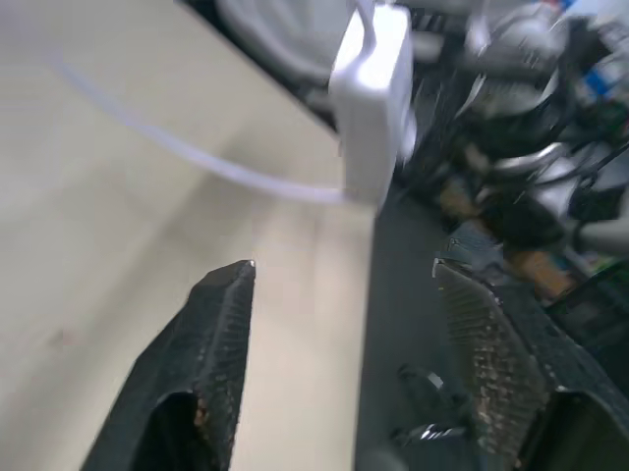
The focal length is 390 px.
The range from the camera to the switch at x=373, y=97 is 9.5 centimeters.
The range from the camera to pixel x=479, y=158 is 32.2 centimeters.
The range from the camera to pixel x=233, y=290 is 7.9 centimeters.
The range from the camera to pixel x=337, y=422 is 22.6 centimeters.
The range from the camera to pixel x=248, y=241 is 27.5 centimeters.
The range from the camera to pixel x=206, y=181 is 28.7 centimeters.
